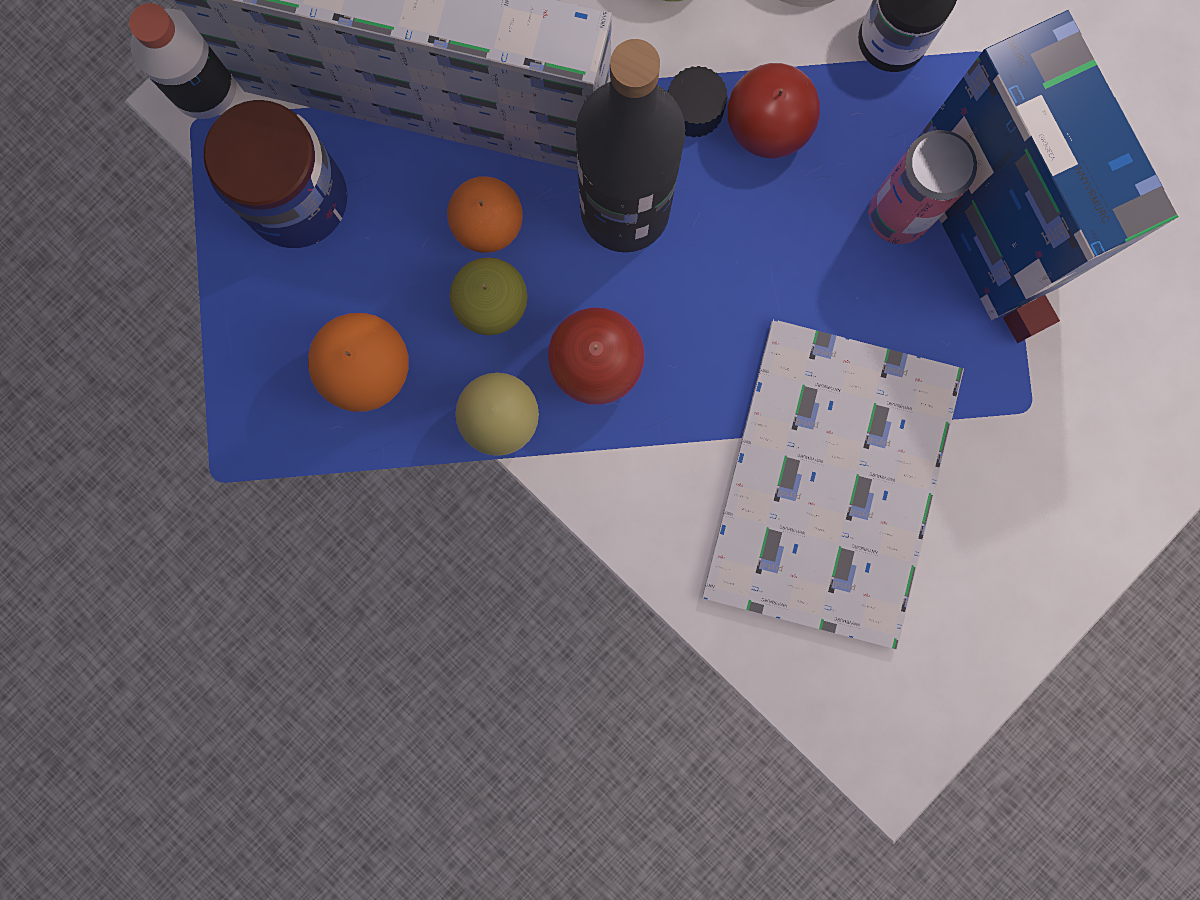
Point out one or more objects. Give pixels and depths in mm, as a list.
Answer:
- bottle (180, 61): 938 mm

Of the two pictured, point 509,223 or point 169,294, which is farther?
point 169,294

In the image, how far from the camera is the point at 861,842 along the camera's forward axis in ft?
5.284

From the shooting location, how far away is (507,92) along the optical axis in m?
0.886

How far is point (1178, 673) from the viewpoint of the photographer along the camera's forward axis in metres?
1.630

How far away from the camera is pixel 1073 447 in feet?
3.300

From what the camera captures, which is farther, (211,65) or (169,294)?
(169,294)

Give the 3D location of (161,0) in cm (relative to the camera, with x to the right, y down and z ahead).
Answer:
(-62.2, -63.8, 171.7)

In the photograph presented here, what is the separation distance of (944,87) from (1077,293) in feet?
0.684

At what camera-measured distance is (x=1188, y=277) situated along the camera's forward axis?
1019 mm

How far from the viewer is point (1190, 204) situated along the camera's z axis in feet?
3.361

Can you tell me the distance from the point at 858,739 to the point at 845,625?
94mm

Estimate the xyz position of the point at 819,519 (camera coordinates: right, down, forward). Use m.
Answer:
(0.180, 0.057, 0.990)

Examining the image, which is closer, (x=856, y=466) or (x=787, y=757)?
(x=856, y=466)

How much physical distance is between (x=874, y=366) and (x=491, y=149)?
0.370m

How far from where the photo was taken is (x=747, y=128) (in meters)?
0.975

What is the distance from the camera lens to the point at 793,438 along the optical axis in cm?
99.6

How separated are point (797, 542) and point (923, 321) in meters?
0.215
